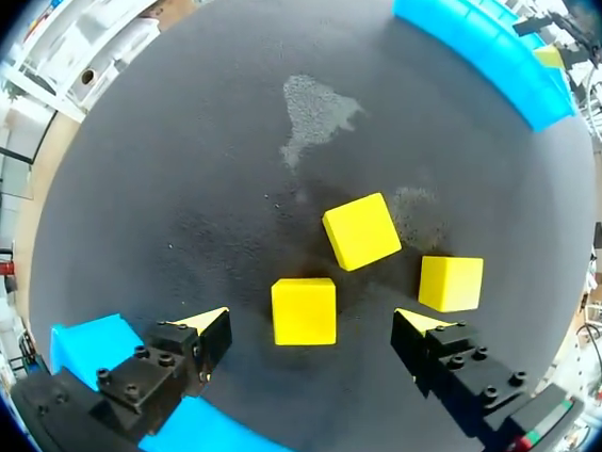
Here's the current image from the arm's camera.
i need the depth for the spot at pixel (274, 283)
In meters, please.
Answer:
The spot at pixel (274, 283) sits about 0.130 m away.
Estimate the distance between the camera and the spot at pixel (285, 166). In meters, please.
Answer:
I'd estimate 0.135 m.
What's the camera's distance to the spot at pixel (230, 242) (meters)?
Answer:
Somewhere near 0.132 m.
